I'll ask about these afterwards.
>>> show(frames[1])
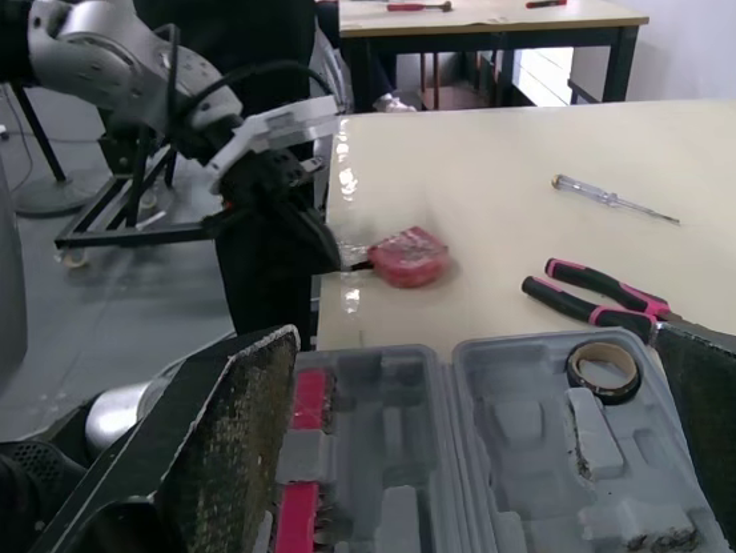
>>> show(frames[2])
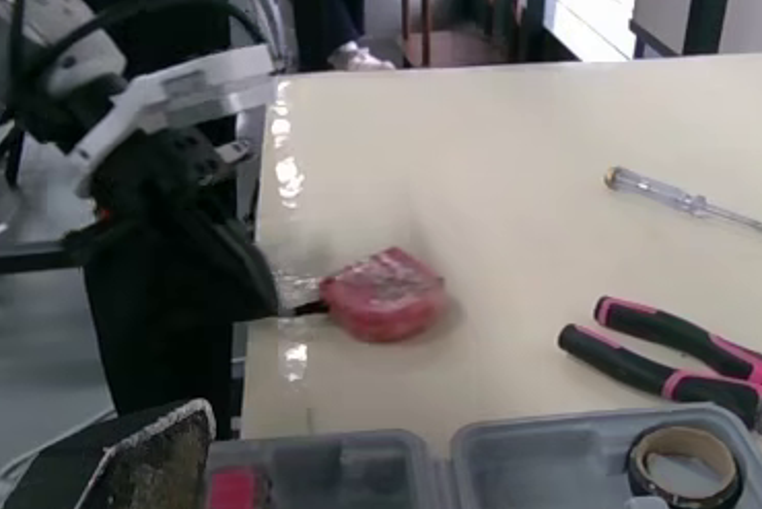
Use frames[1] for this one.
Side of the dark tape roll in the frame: right.
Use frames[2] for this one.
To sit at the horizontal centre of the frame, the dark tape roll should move left.
